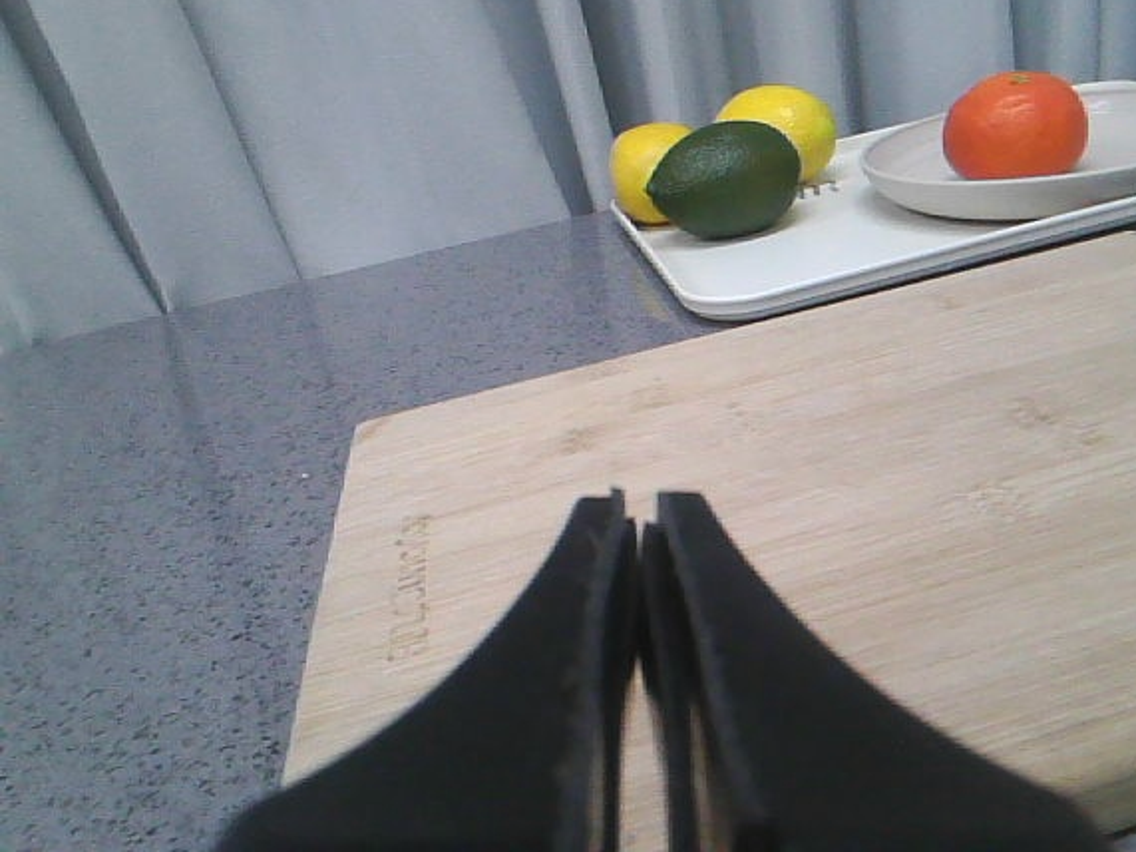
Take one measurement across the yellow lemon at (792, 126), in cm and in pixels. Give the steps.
True size ≈ 6.8 cm
Opposite edges: (744, 91), (831, 155)
Size in the image = √((831 - 744)² + (155 - 91)²) = 108 px
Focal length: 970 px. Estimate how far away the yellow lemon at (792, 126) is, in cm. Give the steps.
Distance from the camera = focal length × true size / size in the image = 970 × 6.8 / 108 = 61.1 cm
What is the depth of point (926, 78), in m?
0.734
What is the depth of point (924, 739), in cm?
6.8
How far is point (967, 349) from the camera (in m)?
0.336
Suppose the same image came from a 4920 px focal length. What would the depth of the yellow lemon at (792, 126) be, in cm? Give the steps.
Distance from the camera = focal length × true size / size in the image = 4920 × 6.8 / 108 = 309.8 cm
